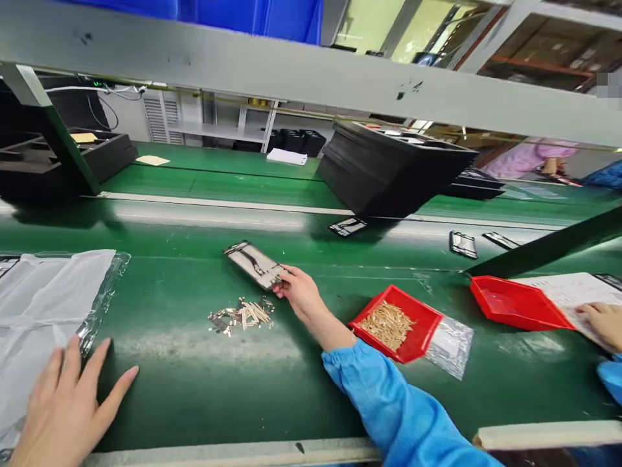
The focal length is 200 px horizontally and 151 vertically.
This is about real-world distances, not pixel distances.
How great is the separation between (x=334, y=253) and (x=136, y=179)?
31.57 inches

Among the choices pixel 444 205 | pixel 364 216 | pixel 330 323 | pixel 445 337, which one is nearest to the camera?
pixel 330 323

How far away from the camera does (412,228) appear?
0.929m

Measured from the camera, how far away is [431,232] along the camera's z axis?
3.111ft

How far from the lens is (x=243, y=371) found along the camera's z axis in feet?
1.034

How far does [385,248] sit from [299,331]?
1.527ft

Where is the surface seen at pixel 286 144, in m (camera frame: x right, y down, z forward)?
(-0.279, -1.324, 2.277)

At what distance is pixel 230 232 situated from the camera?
56.5 cm

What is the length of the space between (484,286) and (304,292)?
1.792 ft

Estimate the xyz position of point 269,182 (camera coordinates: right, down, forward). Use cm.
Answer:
(-18.7, -30.7, 89.7)

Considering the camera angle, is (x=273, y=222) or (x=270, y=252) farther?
(x=273, y=222)

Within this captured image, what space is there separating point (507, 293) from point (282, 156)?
1.128 m

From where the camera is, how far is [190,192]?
645 millimetres

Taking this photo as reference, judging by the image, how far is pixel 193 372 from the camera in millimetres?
284

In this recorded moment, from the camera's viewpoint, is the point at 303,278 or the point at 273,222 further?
the point at 273,222

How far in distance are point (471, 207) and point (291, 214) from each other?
105.7cm

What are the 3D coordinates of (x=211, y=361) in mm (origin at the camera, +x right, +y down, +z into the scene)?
(-163, 286, 306)

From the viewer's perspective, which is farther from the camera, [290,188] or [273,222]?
[290,188]

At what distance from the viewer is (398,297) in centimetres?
51.2

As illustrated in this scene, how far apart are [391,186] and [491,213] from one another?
2.734 ft

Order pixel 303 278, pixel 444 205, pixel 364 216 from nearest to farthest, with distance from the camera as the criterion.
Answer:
1. pixel 303 278
2. pixel 364 216
3. pixel 444 205

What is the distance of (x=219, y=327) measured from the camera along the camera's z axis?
0.351 m

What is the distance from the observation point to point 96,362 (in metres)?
0.217
